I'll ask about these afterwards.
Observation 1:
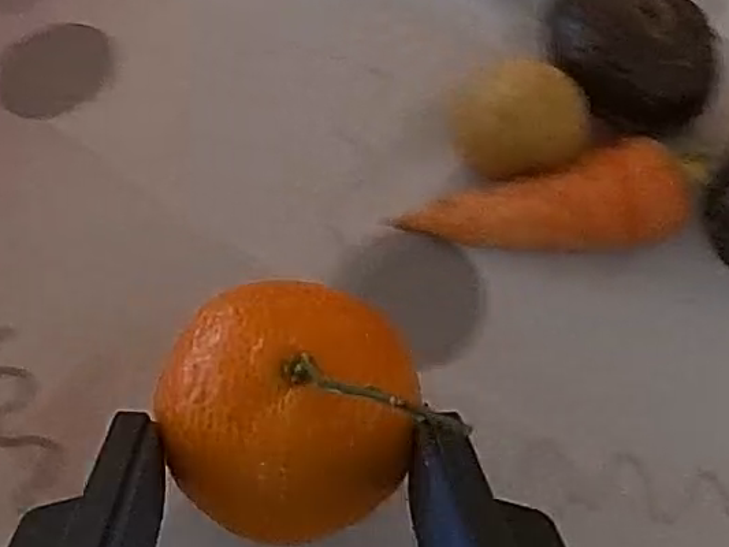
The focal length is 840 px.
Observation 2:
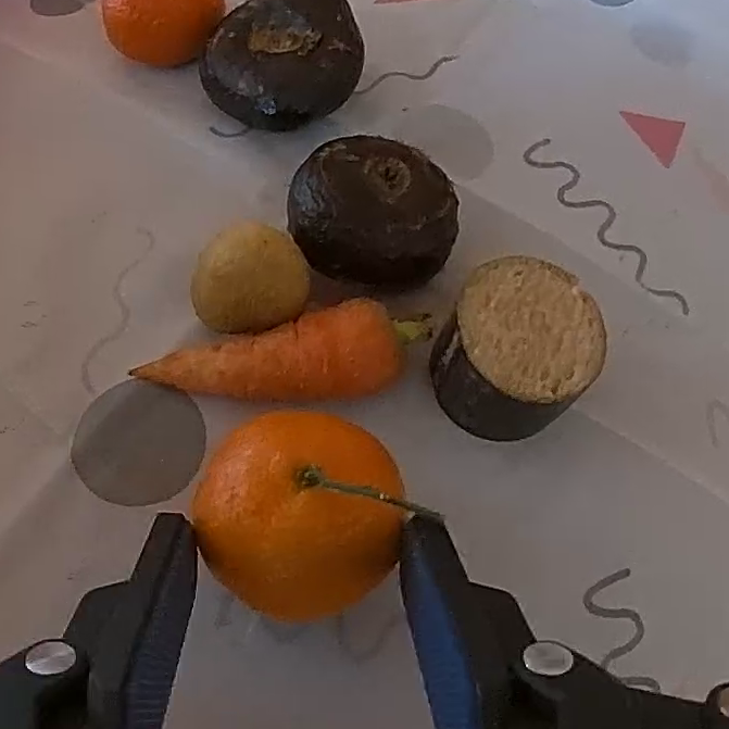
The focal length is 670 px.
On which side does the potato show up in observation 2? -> left
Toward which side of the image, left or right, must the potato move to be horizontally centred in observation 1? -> left
